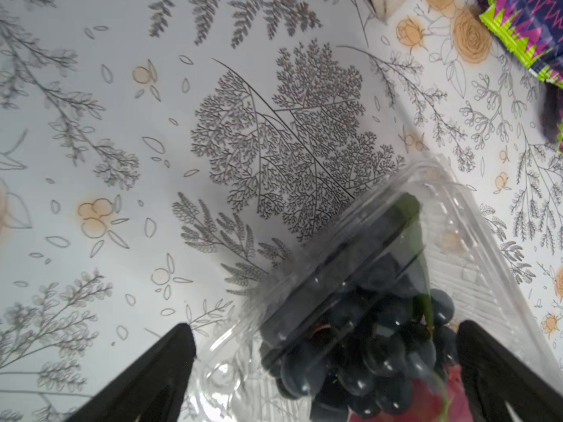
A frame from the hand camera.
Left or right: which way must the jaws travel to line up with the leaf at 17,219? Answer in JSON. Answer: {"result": "left"}
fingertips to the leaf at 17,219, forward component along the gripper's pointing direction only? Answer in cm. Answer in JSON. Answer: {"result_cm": 3.7}
